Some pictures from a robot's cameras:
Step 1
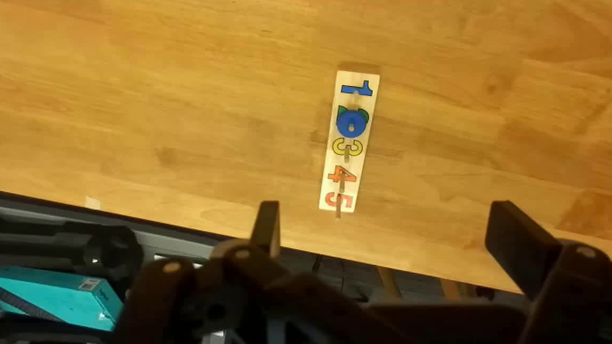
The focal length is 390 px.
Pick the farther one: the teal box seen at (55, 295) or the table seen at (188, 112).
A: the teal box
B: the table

A

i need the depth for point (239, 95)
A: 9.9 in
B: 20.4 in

B

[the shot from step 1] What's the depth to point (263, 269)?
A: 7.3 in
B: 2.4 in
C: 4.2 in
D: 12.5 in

C

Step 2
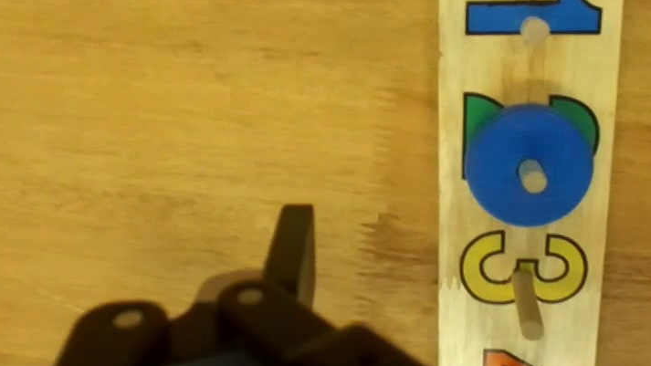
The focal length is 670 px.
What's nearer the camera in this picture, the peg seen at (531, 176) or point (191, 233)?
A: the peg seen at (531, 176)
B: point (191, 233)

A

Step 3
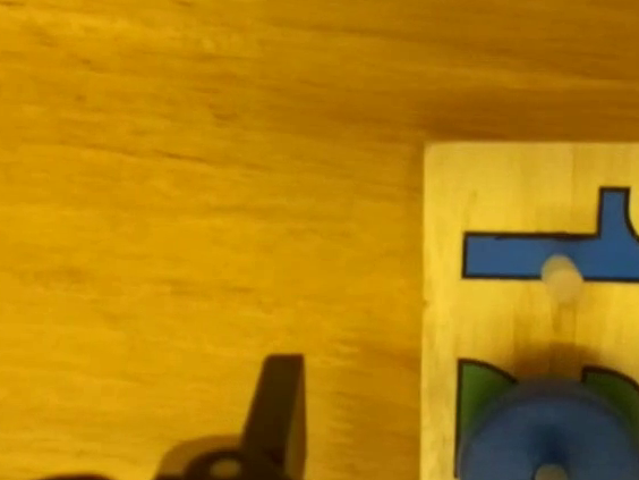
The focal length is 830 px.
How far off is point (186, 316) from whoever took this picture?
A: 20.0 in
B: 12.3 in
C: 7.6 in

C

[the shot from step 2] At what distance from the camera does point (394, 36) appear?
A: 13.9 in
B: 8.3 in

B

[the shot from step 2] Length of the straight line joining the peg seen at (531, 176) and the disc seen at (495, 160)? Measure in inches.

0.5 in.

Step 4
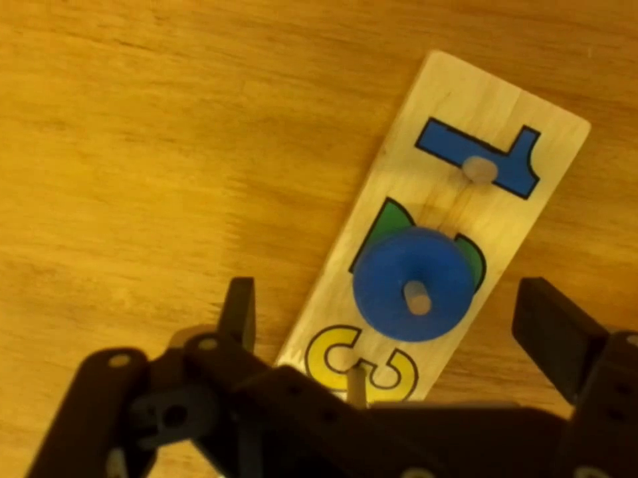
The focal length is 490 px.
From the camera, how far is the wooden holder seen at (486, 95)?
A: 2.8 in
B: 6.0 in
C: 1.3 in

B

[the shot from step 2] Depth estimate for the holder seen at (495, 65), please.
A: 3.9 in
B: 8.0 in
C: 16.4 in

B

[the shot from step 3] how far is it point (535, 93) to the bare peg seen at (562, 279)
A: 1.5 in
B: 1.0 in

A

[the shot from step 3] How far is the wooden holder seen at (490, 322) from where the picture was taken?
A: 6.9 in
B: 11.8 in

A

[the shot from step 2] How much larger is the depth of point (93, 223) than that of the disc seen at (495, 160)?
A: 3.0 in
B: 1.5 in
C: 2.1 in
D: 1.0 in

C

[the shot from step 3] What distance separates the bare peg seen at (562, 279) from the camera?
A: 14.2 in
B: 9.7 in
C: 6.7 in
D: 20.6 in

C

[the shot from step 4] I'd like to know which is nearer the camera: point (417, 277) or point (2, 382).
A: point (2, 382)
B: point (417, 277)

B

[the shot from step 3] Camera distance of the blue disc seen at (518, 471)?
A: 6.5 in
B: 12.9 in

A

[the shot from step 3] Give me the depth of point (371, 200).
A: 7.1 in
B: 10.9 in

A

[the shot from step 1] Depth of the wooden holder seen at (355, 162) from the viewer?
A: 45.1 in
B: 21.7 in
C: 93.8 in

B

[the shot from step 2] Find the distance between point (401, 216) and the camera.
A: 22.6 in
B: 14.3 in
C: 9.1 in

C

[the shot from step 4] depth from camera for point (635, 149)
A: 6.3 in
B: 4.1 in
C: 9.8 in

A

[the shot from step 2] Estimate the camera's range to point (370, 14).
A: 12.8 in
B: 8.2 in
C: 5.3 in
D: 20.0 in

B

